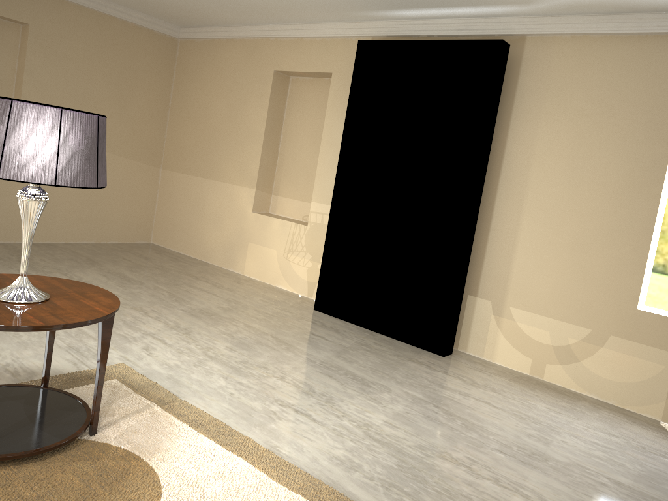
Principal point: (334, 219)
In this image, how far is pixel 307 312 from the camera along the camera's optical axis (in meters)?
4.51

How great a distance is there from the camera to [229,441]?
2280mm

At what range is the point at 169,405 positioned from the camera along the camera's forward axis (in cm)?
250

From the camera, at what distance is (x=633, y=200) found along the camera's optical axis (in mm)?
3496

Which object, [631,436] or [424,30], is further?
[424,30]

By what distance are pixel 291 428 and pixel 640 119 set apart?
2717 mm

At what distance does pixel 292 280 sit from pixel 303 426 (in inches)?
103

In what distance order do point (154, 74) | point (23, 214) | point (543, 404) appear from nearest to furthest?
point (23, 214), point (543, 404), point (154, 74)

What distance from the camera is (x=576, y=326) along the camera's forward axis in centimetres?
367

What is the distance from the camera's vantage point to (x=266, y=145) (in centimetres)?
546

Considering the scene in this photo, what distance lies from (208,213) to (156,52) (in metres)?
1.80

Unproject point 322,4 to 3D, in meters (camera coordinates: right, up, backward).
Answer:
(-0.09, 1.65, -4.44)

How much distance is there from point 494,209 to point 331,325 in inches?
56.8

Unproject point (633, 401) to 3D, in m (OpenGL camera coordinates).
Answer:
(1.80, -1.09, -3.46)

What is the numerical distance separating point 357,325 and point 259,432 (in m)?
2.01

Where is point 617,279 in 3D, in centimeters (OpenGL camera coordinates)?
(173, -37, -354)

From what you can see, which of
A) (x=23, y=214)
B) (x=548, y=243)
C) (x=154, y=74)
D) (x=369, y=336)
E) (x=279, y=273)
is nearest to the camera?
(x=23, y=214)

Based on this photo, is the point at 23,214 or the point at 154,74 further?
the point at 154,74

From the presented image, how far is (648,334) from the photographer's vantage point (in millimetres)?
3423

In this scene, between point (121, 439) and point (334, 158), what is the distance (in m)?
3.15

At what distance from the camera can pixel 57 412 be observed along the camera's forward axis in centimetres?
219

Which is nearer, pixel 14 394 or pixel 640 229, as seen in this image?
pixel 14 394

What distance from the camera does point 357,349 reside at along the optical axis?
377cm
